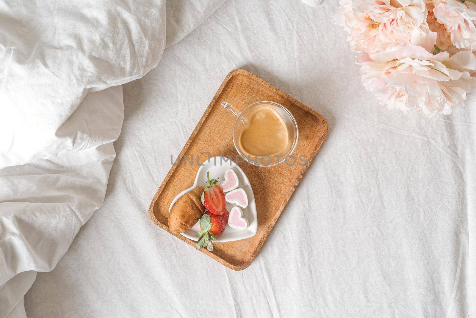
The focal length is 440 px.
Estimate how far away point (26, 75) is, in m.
0.550
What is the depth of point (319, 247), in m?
0.679
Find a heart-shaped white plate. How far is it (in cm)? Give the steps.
Position in the image: (244, 183)
Opposite edges: (210, 158), (238, 239)
Apparent span = sqrt((238 - 210)^2 + (239 - 158)^2) = 86 px
True span ≈ 12.8 cm
Depth = focal length * true span / apparent span = 440 * 12.8 / 86 = 65.5 cm
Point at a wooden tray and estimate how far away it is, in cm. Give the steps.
Position in the image: (259, 177)
Opposite edges: (203, 251), (275, 87)
Apparent span = sqrt((275 - 203)^2 + (251 - 87)^2) = 179 px
True span ≈ 27.5 cm
Depth = focal length * true span / apparent span = 440 * 27.5 / 179 = 67.6 cm
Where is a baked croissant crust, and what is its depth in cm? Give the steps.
Position in the image: (186, 211)
Opposite edges: (172, 232), (203, 186)
Apparent span = sqrt((203 - 172)^2 + (232 - 186)^2) = 55 px
True span ≈ 8.1 cm
Depth = focal length * true span / apparent span = 440 * 8.1 / 55 = 64.8 cm
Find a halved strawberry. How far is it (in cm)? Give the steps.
Position in the image: (213, 197)
Opposite edges: (207, 172), (218, 215)
Apparent span = sqrt((218 - 207)^2 + (215 - 172)^2) = 44 px
True span ≈ 6.3 cm
Depth = focal length * true span / apparent span = 440 * 6.3 / 44 = 63.0 cm
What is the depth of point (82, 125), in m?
0.591
